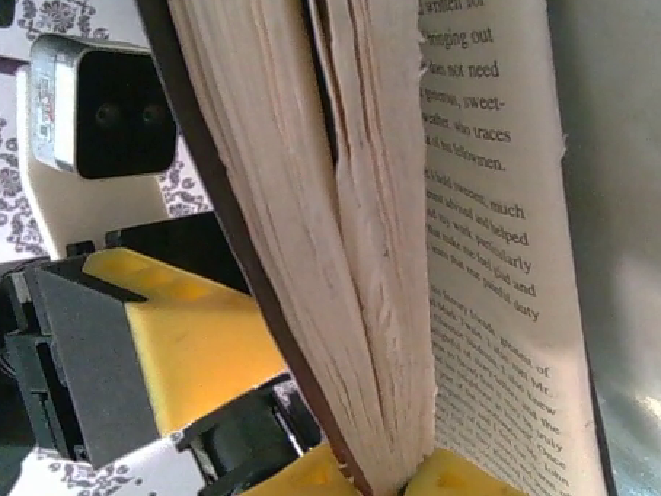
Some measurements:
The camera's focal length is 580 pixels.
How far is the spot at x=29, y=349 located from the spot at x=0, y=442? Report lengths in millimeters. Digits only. 114
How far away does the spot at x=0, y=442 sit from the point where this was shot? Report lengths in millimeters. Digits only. 259
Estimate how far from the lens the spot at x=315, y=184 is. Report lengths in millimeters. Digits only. 66
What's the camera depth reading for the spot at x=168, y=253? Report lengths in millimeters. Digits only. 214
